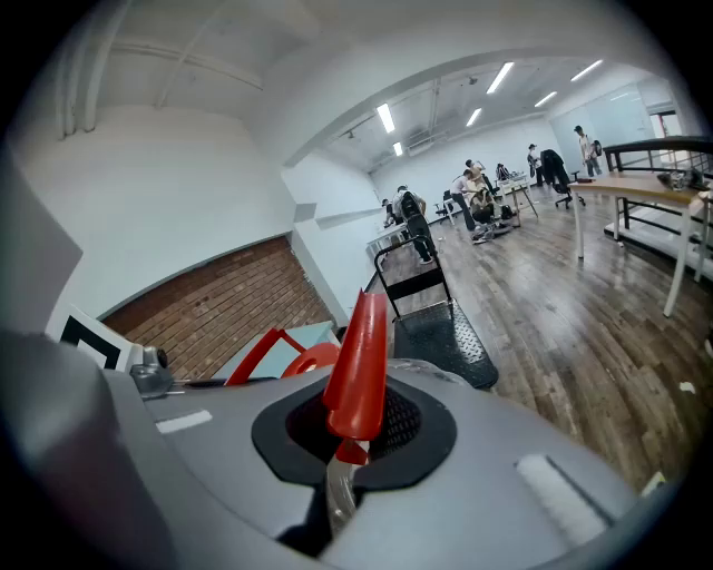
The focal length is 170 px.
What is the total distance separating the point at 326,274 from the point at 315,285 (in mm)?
186

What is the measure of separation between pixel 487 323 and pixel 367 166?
6.16m

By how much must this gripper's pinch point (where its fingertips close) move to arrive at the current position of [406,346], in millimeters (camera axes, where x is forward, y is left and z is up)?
(1062, -356, -437)

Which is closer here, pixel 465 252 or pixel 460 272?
pixel 460 272

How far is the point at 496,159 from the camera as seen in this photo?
3740mm

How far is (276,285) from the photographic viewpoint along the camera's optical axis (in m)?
1.46

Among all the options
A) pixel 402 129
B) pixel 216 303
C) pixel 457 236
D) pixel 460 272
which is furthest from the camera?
pixel 402 129

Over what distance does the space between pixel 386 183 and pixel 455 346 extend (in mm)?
6075

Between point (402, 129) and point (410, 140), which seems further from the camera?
point (410, 140)

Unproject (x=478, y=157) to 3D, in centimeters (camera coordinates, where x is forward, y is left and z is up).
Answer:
(396.6, -384.6, 397.5)

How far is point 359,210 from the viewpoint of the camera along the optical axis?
365.7 centimetres

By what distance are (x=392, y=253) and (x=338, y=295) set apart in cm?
324.7

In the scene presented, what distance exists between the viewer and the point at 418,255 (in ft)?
11.53

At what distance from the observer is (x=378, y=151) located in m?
4.65

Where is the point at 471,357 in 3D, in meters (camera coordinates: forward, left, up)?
(0.810, -0.652, -0.446)

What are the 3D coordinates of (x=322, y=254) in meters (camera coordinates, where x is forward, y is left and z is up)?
(1.894, 0.420, 0.307)

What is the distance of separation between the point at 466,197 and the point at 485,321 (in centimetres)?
331.2

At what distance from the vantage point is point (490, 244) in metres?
2.25

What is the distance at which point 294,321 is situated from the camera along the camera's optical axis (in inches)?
59.12

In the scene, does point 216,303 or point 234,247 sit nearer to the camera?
point 216,303

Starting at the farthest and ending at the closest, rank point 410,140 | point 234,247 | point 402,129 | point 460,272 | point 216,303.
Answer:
point 410,140, point 402,129, point 460,272, point 234,247, point 216,303

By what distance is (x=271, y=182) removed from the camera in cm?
148.5

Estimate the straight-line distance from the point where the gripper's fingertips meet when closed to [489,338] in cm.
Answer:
135.3

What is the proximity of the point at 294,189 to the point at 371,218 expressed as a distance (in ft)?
11.16

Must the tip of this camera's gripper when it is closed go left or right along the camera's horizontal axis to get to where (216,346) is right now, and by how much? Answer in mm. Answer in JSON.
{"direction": "left", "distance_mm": 933}

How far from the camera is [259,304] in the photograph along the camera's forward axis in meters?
1.25

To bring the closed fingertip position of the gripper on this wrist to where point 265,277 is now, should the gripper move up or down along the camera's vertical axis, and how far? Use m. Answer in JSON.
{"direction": "up", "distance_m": 0.080}
